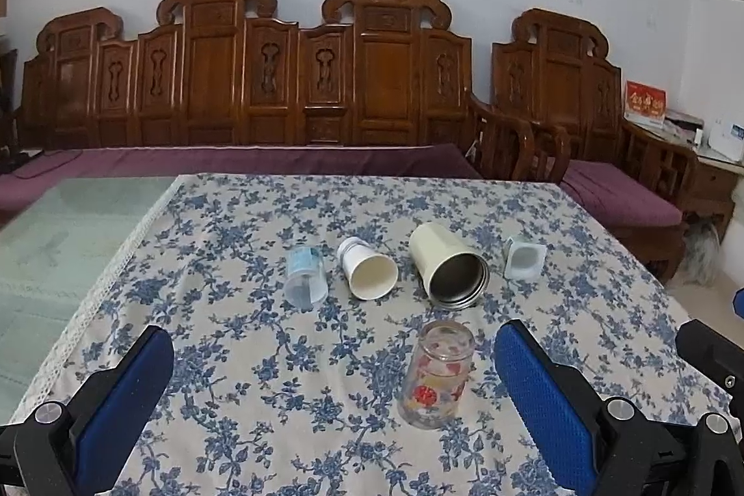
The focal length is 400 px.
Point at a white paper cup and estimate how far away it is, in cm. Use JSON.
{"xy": [367, 268], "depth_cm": 54.2}
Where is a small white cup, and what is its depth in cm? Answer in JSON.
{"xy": [523, 258], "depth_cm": 59.1}
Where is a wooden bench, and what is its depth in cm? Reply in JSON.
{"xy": [271, 84], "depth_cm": 153.3}
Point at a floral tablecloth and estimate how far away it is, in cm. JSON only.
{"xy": [336, 455], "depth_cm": 33.5}
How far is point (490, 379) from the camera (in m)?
0.418
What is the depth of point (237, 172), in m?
1.303
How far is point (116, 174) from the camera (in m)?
1.272
